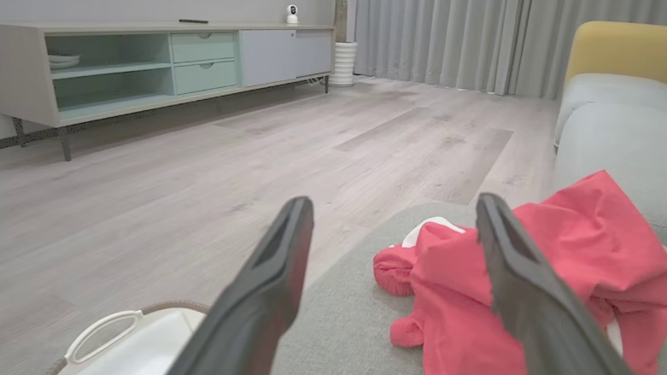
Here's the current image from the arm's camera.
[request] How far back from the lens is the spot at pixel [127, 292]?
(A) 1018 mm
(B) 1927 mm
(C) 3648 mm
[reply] (A)
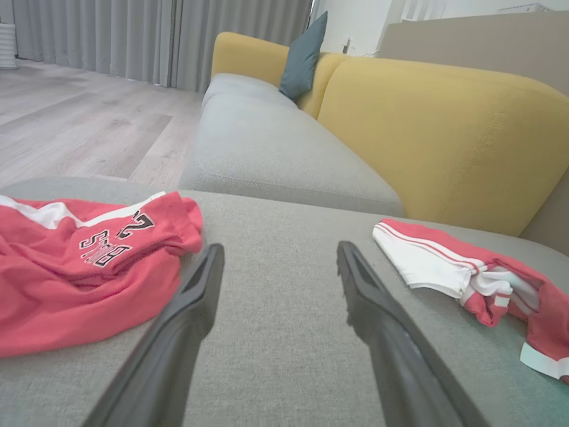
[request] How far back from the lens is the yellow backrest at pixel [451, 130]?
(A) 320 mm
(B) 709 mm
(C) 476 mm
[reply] (B)
